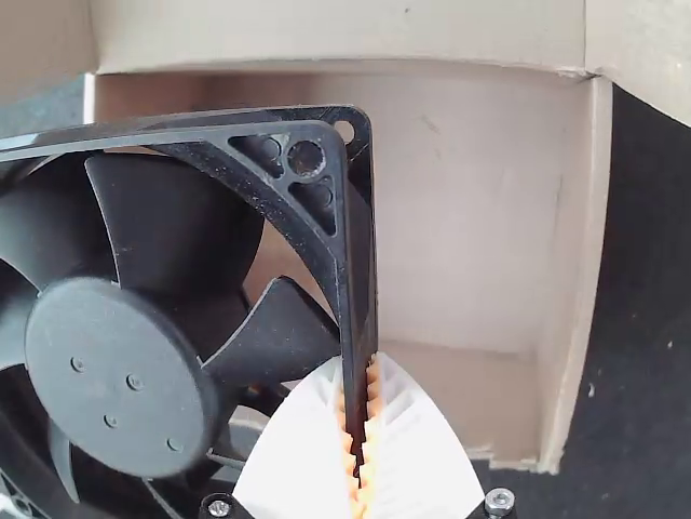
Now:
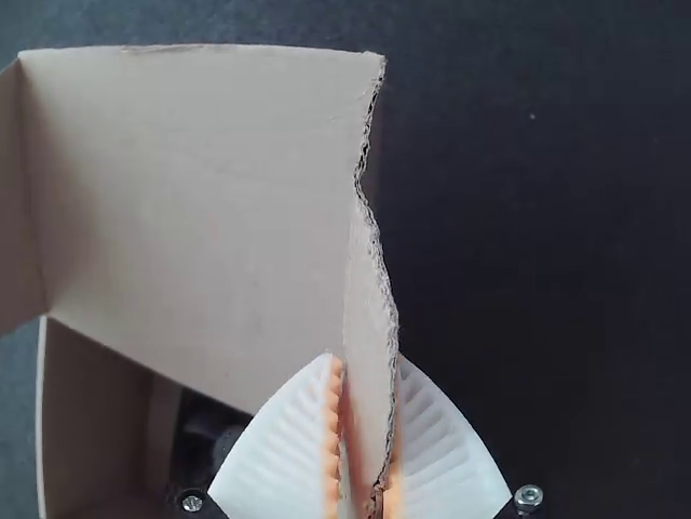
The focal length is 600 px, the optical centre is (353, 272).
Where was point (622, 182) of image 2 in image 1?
out of view
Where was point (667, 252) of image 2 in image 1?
out of view
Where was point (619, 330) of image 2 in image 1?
out of view
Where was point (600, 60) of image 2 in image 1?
out of view
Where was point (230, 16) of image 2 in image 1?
out of view
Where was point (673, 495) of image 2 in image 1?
out of view
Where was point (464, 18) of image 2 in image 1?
out of view
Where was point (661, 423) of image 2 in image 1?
out of view
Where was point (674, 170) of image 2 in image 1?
out of view
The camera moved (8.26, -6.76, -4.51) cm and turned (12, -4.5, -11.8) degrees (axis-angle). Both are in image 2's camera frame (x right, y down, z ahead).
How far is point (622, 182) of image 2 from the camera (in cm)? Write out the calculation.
In image 1: out of view, so can't triangulate
Depth by eye ≈ 23.9 cm
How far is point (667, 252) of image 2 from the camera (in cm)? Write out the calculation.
In image 1: out of view, so can't triangulate
Depth by eye ≈ 23.1 cm
